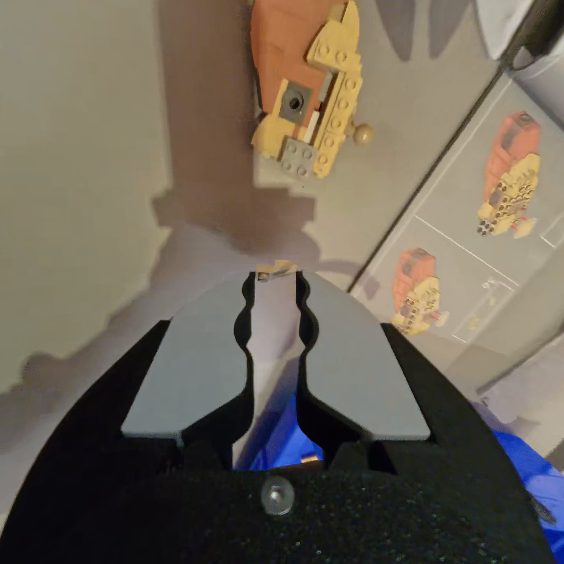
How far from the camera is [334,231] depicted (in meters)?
0.202

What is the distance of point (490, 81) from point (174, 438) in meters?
0.241

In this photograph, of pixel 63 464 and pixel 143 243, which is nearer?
pixel 63 464

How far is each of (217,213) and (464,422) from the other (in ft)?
0.542

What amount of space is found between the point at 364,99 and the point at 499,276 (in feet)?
0.549

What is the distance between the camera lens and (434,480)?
0.055 meters

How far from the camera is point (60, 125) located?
0.520ft

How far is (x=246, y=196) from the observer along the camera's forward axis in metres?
0.186

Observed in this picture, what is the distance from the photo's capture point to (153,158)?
171 millimetres

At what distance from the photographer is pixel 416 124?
18.3 cm

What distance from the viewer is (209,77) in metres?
0.160

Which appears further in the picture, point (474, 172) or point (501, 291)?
point (501, 291)

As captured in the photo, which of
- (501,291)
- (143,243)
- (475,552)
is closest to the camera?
(475,552)

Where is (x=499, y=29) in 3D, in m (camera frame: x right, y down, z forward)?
(0.073, -0.084, 0.103)

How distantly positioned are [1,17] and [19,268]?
128 mm

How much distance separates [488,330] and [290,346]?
0.565ft

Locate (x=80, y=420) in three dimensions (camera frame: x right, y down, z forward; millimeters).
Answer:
(-45, 31, 62)

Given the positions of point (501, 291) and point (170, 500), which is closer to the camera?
point (170, 500)

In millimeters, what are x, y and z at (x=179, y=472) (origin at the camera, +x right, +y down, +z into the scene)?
(-19, 34, 51)

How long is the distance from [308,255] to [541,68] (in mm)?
154

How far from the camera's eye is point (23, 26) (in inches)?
5.58

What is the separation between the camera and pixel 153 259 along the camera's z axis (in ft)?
0.632

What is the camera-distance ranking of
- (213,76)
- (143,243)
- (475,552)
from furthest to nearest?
(143,243) → (213,76) → (475,552)
